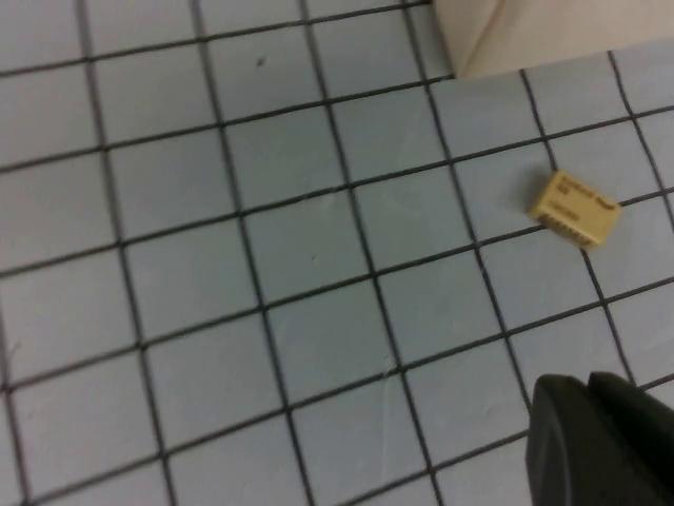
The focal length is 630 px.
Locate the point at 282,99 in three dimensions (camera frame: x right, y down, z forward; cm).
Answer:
(-2.5, -7.9, 31.1)

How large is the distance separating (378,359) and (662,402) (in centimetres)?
14.1

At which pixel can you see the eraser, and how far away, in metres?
(574, 207), 0.311 metres

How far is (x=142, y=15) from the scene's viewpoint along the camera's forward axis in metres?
0.311

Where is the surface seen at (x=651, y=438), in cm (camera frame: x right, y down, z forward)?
(4.4, 2.5, 8.9)

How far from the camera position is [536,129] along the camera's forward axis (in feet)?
1.082

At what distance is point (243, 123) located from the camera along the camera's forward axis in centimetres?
30.5

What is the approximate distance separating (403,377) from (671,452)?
204 mm

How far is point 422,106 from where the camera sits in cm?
32.2

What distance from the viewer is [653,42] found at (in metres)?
0.354

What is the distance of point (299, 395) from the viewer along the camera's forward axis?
276 mm

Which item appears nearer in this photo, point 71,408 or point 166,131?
point 71,408

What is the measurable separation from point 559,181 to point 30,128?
249mm

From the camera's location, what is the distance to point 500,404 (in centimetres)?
28.9

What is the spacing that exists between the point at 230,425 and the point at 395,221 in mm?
120

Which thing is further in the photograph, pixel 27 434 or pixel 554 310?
pixel 554 310

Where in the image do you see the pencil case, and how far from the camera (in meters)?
(548,32), 0.293 meters

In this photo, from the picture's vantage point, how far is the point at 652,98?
346 millimetres
